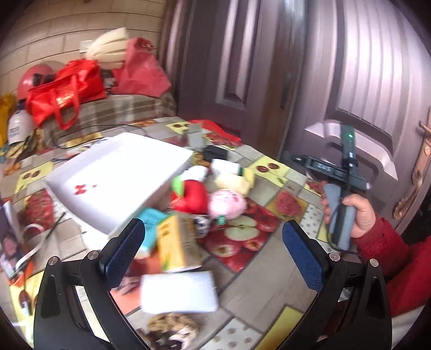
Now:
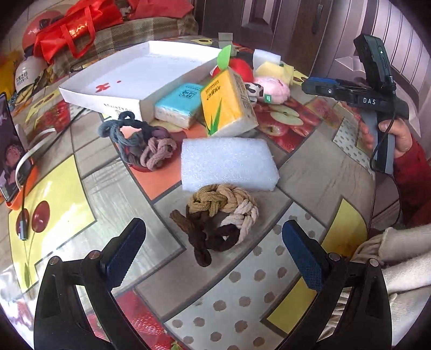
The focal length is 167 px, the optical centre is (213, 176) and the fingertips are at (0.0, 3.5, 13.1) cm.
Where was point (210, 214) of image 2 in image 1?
[162, 332]
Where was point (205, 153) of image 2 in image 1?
[159, 288]
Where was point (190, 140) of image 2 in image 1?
[148, 277]
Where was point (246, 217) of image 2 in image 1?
[188, 335]
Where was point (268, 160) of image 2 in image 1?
[209, 292]
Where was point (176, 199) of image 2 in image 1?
[140, 317]
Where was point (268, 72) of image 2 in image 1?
[225, 185]
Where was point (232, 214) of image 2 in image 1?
[177, 333]
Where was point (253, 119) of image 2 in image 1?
[195, 263]
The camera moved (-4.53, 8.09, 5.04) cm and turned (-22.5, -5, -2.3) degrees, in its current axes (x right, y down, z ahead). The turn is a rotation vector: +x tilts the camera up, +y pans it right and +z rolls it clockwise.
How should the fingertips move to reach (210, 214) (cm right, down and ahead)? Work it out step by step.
Same point in image 1: (162, 332)
Lens distortion: too large to triangulate
Depth: about 12.2 cm
Right of the camera = (x - centre x) * depth / focal length = (210 - 213) * 12.2 / 167 = -0.2 cm
Down from the camera = (y - centre y) * depth / focal length = (214 - 176) * 12.2 / 167 = 2.8 cm
From the fingertips = (right, down, depth) - fingertips = (-0.2, 2.8, 12.2) - (0.0, 3.5, 13.1) = (-0.2, -0.7, -0.9) cm
Between the fingers? yes
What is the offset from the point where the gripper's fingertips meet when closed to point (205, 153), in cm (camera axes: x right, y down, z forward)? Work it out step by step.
Same point in image 1: (159, 288)
Lens distortion: too large to triangulate
Depth: about 14.9 cm
Right of the camera = (x - centre x) * depth / focal length = (205 - 213) * 14.9 / 167 = -0.7 cm
Down from the camera = (y - centre y) * depth / focal length = (153 - 176) * 14.9 / 167 = -2.1 cm
From the fingertips = (right, down, depth) - fingertips = (-0.7, -2.1, 14.9) - (0.0, 3.5, 13.1) = (-0.7, -5.6, 1.8) cm
Between the fingers? no
